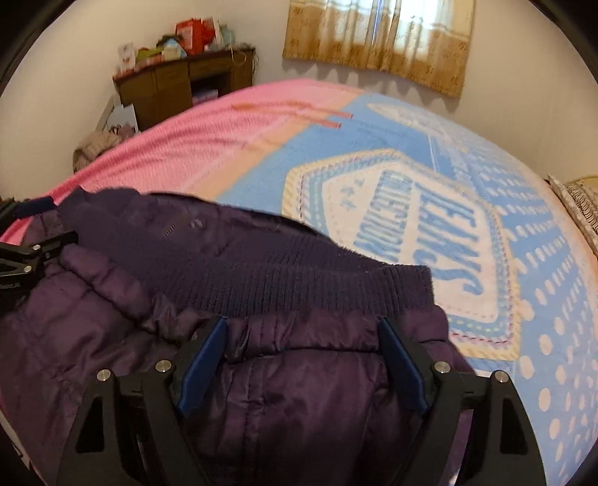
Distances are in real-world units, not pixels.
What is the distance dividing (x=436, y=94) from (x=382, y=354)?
1.936 m

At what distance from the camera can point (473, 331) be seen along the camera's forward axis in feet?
0.515

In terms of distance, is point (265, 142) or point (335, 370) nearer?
point (335, 370)

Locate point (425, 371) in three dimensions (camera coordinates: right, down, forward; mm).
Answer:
(46, 43, 66)

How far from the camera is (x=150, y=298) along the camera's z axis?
11.5 centimetres

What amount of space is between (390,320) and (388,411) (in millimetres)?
45

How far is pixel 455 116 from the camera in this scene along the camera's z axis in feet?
4.002

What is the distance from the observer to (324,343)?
0.109 metres

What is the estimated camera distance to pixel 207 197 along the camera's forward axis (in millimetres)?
241

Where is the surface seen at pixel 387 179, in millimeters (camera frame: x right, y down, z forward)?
(122, -105, 292)

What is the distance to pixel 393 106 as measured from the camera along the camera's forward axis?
659 millimetres

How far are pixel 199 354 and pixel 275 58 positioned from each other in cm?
230.1

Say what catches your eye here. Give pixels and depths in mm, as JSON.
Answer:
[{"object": "jacket", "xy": [280, 404], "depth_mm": 88}, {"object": "printed badge", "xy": [411, 232], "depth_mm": 229}, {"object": "hem", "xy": [299, 288], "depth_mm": 131}]

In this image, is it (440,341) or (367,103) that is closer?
(440,341)

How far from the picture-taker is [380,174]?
0.298 metres

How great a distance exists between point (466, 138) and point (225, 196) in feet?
2.784

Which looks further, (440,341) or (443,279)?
(443,279)

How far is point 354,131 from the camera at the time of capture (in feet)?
1.320
